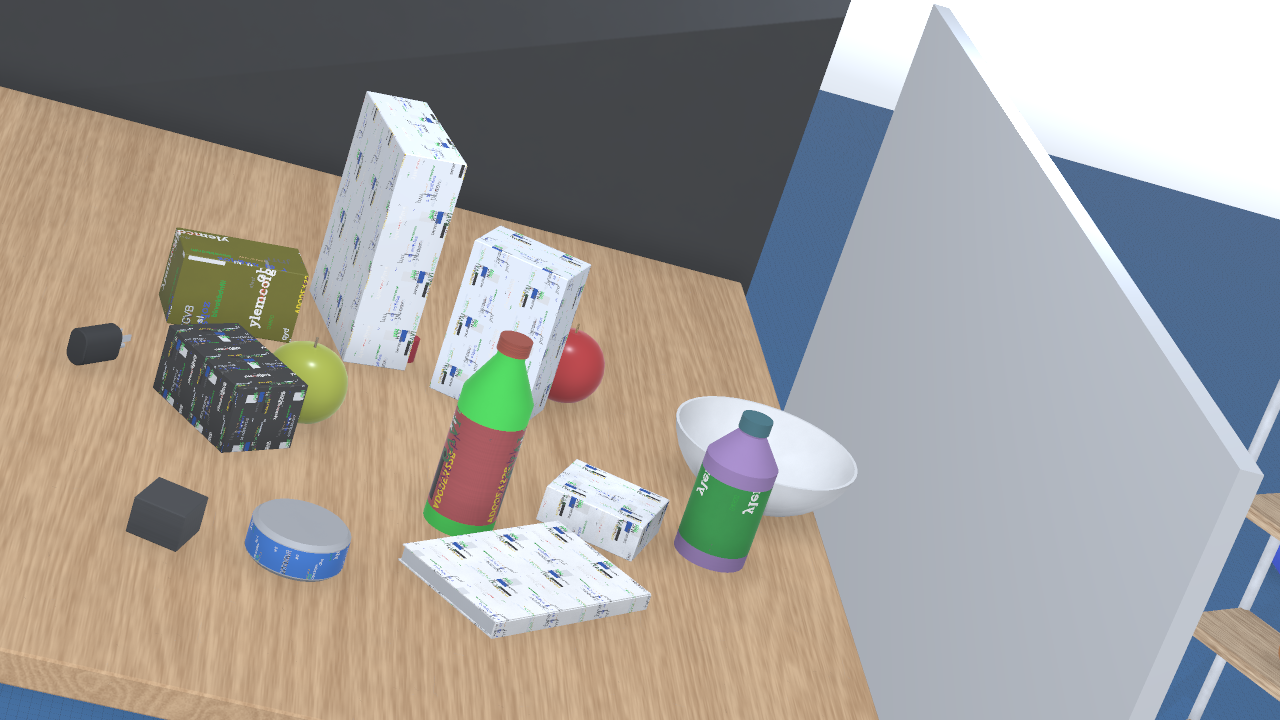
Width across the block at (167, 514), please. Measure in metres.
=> ~0.06 metres
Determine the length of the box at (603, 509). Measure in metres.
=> ~0.11 metres
